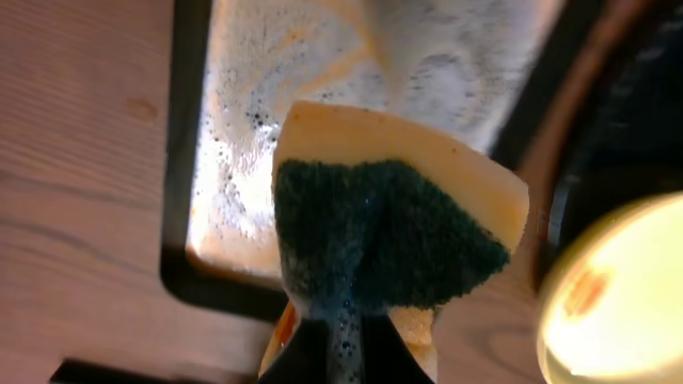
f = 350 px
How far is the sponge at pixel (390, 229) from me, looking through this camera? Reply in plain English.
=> Roughly 75 millimeters.
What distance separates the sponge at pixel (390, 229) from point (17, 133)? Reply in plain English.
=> 278 millimeters or so.
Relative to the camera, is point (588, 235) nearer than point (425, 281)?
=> No
